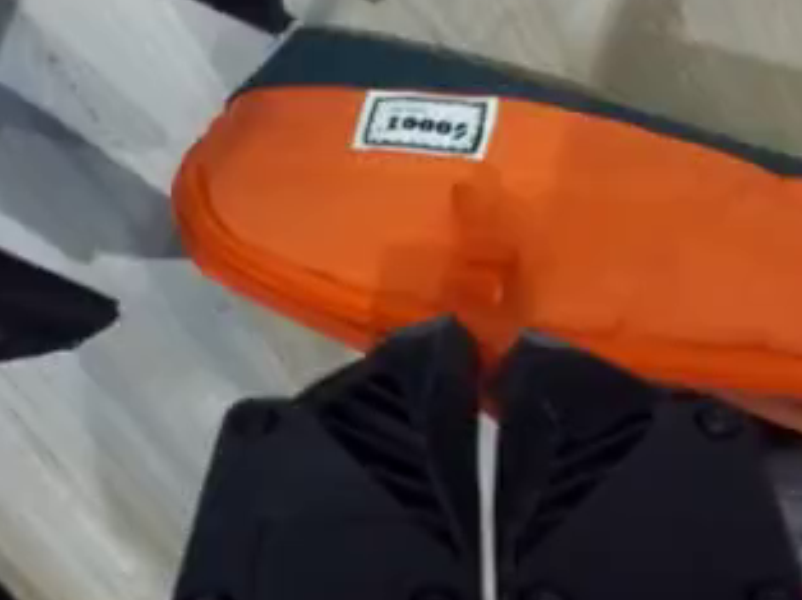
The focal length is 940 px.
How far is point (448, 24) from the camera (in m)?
0.28
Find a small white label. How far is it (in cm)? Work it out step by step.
Position in the image: (412, 121)
Edges: (361, 118), (490, 129)
Apparent size = √((490 − 361)² + (129 − 118)²) = 129 px
True size ≈ 3.6 cm
Distance = focal length × true size / apparent size = 940 × 3.6 / 129 = 26.2 cm
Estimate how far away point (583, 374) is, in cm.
15.7
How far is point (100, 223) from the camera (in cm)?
32.7
